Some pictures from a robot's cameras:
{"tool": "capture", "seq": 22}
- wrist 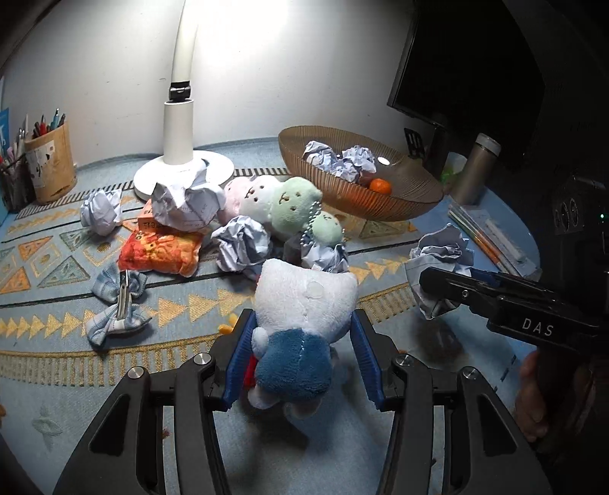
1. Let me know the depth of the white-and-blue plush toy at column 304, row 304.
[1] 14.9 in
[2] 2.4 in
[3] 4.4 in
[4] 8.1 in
3
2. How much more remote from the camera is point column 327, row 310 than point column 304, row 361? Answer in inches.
0.9 in.
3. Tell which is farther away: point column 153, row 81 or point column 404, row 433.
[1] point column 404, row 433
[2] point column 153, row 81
2
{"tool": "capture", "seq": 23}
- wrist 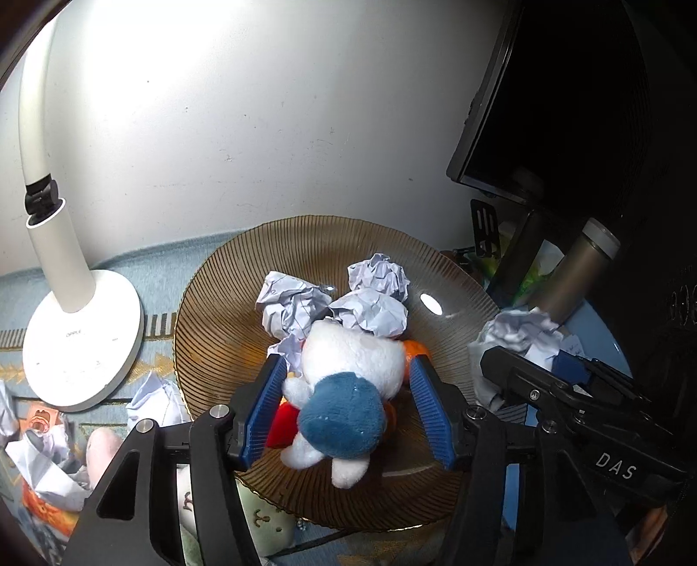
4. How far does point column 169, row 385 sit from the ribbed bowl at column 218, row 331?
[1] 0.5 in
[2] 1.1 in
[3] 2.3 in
3
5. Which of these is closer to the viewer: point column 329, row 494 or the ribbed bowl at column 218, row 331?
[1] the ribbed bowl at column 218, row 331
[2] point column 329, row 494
2
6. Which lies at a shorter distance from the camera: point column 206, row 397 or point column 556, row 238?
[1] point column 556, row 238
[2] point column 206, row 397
2
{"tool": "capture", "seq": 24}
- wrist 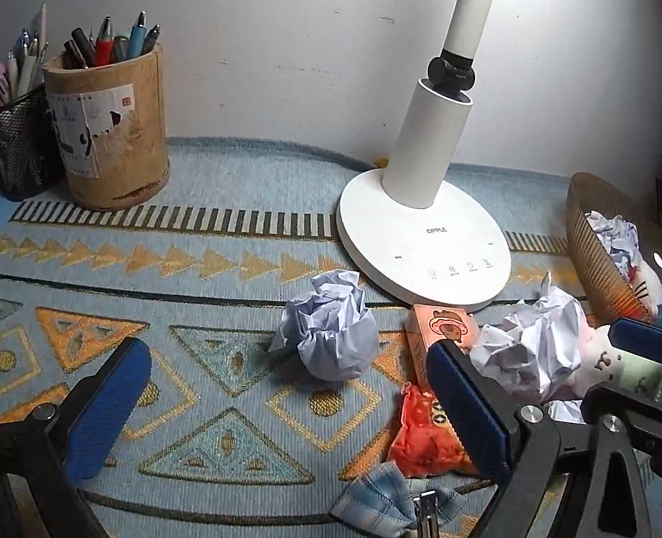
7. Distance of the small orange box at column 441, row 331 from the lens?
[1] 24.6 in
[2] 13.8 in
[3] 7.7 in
3
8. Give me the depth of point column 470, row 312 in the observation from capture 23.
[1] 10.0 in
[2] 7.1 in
1
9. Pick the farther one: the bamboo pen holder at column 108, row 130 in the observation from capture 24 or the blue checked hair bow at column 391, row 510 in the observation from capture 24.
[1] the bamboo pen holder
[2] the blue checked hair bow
1
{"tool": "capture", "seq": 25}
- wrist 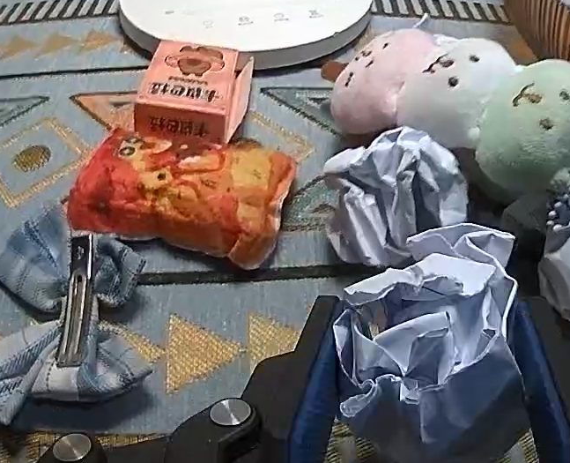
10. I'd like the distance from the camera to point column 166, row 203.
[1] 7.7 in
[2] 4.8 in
1
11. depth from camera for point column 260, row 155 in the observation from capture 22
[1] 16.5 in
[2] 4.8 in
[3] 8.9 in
1
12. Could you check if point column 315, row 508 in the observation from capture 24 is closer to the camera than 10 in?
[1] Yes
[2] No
1
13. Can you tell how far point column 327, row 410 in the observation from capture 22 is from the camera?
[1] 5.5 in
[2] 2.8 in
1
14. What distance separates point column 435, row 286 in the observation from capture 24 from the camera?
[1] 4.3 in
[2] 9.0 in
2
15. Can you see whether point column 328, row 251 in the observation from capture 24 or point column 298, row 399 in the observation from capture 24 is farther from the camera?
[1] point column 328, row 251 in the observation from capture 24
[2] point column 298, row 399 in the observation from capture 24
1
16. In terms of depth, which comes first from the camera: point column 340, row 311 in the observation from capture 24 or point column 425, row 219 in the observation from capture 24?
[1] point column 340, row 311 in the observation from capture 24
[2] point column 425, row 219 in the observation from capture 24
1
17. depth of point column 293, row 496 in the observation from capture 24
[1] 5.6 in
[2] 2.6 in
1
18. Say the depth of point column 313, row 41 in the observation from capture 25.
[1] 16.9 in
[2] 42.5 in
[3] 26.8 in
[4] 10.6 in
4
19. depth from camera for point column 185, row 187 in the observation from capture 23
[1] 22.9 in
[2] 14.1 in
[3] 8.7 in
3
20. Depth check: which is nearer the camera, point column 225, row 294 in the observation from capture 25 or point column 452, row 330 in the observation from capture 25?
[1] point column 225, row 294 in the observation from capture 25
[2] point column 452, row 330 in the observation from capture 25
2
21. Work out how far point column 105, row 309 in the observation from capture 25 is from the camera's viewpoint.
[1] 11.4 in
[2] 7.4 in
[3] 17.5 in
2
